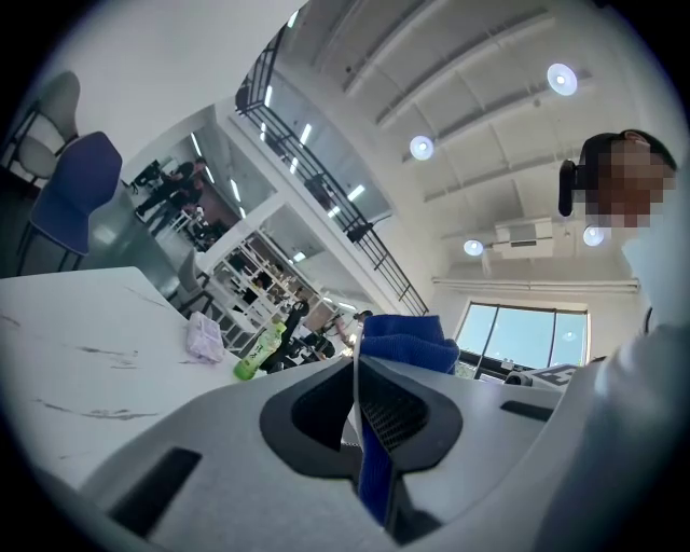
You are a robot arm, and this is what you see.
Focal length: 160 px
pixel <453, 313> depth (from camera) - 15.1 ft
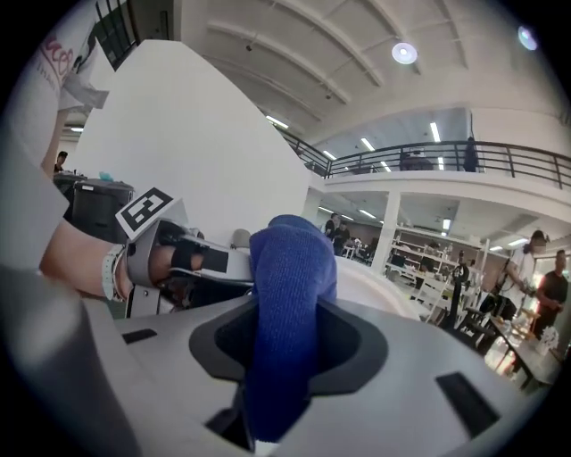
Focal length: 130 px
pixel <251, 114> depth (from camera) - 5.4 ft
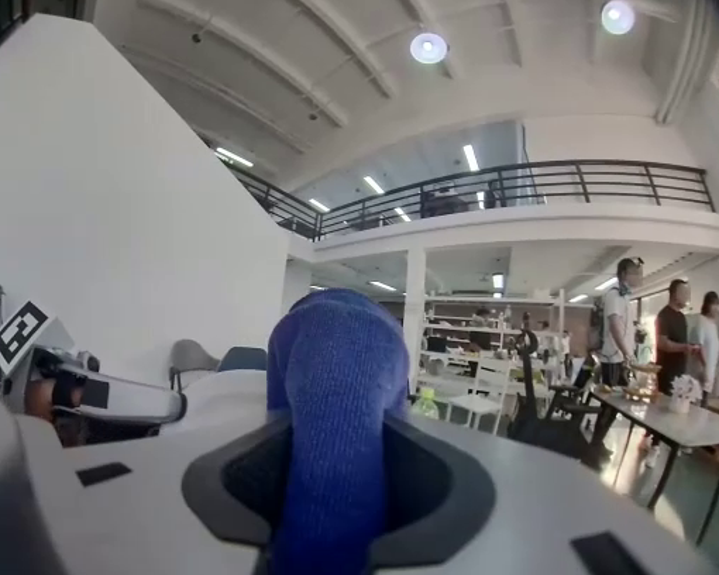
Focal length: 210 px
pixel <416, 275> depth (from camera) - 10.7 ft
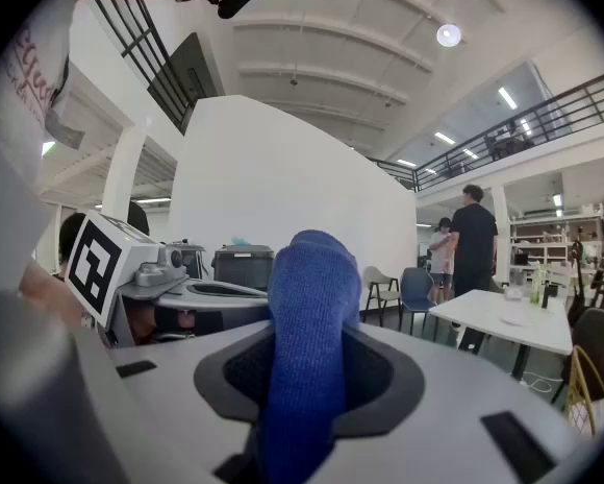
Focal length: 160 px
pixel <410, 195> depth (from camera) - 7.9 ft
